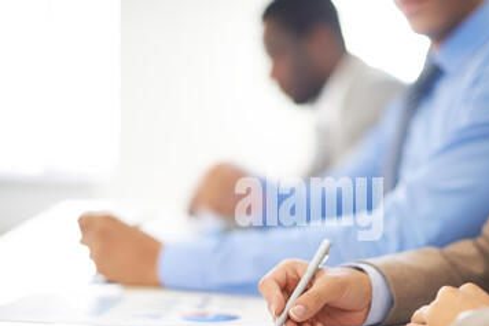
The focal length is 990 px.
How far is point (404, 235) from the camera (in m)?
1.50
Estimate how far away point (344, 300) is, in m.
1.16
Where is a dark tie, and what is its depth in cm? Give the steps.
Location: (405, 120)
Edges: (385, 191), (430, 61)
Size in the image = √((430 - 385)² + (191 - 61)²) = 138 px
Actual size ≈ 26.3 cm
Depth = focal length · actual size / size in the image = 990 · 26.3 / 138 = 188.7 cm
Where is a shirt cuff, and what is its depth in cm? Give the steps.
Location: (377, 295)
Edges: (370, 264), (382, 321)
Size in the image = √((382 - 370)² + (321 - 264)²) = 58 px
Actual size ≈ 7.0 cm
Depth = focal length · actual size / size in the image = 990 · 7.0 / 58 = 119.5 cm
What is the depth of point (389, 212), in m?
1.53
